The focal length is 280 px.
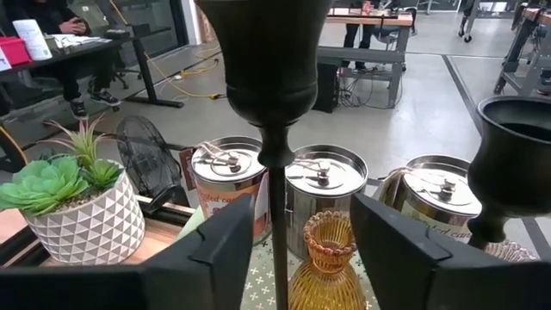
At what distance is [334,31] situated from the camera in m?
3.730

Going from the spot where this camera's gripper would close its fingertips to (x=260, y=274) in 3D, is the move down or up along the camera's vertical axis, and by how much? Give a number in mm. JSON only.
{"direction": "down", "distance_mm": 96}

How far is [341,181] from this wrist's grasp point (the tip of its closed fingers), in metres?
0.139

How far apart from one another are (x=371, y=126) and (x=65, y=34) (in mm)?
2911

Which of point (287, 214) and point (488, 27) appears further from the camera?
point (488, 27)

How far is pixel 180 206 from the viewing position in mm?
534

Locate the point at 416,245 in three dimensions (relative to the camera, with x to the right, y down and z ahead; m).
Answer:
(0.031, 0.021, 0.065)

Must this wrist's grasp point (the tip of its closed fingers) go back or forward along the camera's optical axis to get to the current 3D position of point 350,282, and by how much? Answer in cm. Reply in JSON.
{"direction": "forward", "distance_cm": 9.9}

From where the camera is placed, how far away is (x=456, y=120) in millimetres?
2768

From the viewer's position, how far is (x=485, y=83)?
3398mm

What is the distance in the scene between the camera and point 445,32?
17.086 feet

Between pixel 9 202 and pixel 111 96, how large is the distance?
127.03 inches

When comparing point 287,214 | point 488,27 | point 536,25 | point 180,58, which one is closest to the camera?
point 287,214

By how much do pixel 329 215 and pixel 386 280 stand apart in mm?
125

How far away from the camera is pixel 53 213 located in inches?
14.00

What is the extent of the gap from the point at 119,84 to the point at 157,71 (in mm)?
557

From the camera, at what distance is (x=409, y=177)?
0.774 ft

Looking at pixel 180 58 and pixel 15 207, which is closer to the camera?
pixel 15 207

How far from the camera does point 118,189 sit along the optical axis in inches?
16.00

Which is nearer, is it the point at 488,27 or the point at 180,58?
the point at 180,58

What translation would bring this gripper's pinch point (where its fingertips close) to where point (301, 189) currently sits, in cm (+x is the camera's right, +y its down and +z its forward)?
(0.6, 0.9, 11.9)

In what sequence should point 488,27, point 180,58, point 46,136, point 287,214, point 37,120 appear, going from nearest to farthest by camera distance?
point 287,214, point 46,136, point 37,120, point 180,58, point 488,27

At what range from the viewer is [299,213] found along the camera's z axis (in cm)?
24.2

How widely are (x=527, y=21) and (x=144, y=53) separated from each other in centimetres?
432.3

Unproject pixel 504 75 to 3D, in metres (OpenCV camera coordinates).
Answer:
(2.462, -0.893, 3.068)

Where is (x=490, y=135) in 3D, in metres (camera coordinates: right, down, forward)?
(0.059, -0.006, 0.079)

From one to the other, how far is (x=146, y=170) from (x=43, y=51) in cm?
110.0
